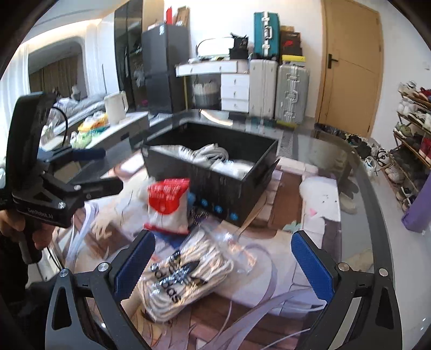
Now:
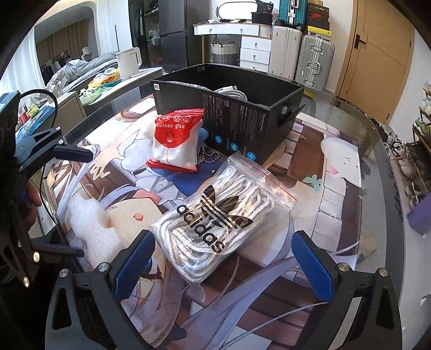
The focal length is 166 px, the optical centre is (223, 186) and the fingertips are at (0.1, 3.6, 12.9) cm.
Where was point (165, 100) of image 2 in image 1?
[154, 165]
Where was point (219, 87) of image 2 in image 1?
[201, 146]
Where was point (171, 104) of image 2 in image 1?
[160, 168]
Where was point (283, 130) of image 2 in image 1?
[260, 187]
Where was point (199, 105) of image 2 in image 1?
[185, 173]
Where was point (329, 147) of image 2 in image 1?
[307, 189]
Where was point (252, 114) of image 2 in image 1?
[230, 183]
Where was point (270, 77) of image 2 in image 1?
[246, 134]
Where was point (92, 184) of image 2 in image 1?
[96, 243]
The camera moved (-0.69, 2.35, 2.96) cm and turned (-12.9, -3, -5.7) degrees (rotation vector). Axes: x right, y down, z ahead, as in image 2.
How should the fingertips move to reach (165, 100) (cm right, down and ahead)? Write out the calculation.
Match in image 1: (154, 165)
Lens distortion: too large to triangulate
Depth by eye: about 19.1 cm
Right of the camera: about -7.9 cm
Down from the camera: about -11.5 cm
Offset = (right, down, depth) - fingertips = (-7.9, -11.5, 19.1) - (0.1, 3.6, 12.9) = (-8.0, -15.1, 6.2) cm
Between the fingers? no
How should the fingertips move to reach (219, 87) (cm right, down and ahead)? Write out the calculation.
Match in image 1: (201, 146)
Lens distortion: too large to triangulate
Depth by eye: about 25.3 cm
Right of the camera: about -0.8 cm
Down from the camera: about -17.3 cm
Offset = (right, down, depth) - fingertips = (-0.8, -17.3, 25.3) - (0.1, 3.6, 12.9) = (-0.9, -20.9, 12.4) cm
Between the fingers? no
